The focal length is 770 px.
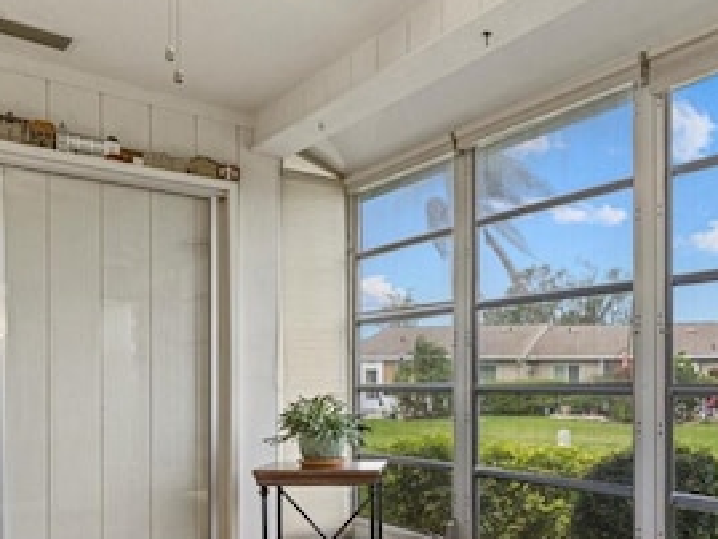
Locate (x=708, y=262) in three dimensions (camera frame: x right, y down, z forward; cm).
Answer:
(121, -3, 253)

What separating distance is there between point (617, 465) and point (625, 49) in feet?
5.17

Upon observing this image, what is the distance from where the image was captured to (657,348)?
263 centimetres

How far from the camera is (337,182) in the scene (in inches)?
180

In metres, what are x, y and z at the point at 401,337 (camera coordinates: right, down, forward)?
(0.25, 0.37, 4.13)

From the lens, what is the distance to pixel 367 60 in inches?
129

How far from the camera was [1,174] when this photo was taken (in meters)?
3.71

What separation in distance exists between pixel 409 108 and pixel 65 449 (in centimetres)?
223

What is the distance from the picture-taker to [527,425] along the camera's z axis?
3.26m

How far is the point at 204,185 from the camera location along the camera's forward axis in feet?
13.4

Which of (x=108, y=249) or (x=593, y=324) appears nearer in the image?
(x=593, y=324)

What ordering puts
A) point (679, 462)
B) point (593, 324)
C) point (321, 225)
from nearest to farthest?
point (679, 462), point (593, 324), point (321, 225)

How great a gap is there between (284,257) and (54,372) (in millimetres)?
1255

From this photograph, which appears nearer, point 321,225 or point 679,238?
point 679,238

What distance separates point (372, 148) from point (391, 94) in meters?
0.89

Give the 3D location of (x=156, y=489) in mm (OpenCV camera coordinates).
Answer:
(-976, 1098, 3881)

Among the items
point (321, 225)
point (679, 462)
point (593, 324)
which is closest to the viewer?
point (679, 462)

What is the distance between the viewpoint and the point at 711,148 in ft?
8.46

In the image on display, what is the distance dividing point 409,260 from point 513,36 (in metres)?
1.61

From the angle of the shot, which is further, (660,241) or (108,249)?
(108,249)

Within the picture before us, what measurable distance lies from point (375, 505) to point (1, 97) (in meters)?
2.44

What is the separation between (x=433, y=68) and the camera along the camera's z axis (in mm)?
3059

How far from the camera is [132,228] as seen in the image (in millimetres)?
3981
